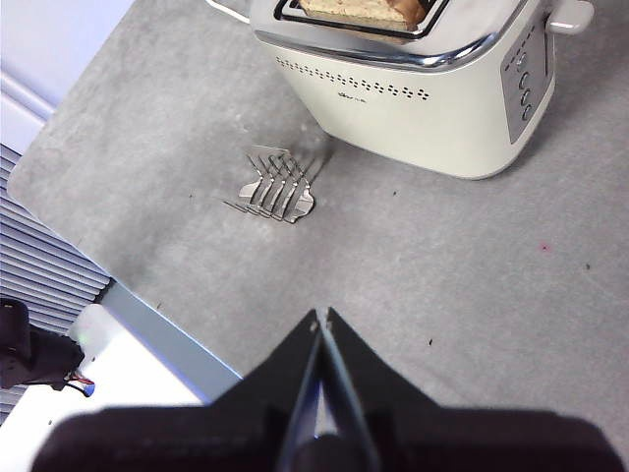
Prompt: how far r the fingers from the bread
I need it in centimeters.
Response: 27.8

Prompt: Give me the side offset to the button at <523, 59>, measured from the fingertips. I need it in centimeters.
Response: 14.9 right

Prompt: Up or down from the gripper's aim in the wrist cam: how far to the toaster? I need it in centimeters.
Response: 4.9 up

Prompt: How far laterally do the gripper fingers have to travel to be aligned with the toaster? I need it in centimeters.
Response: 9.2 right

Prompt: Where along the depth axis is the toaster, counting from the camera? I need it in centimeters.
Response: 32.6

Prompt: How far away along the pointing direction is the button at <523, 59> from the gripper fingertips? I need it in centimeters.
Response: 25.3

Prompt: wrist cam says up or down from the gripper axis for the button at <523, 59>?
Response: up

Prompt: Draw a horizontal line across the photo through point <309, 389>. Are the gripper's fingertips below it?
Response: no

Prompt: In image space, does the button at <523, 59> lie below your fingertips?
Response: no

